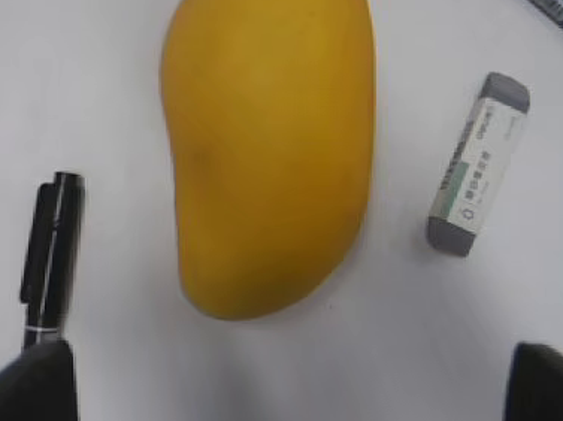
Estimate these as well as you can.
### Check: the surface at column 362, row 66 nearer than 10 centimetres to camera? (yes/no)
No.

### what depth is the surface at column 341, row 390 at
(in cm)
24.7 centimetres.

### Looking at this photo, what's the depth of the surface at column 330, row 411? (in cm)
24.7 centimetres.

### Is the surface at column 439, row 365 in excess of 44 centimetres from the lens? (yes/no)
No.

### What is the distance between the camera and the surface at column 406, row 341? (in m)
0.250 metres.

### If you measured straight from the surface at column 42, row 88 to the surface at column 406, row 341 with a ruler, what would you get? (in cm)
14.8 centimetres.

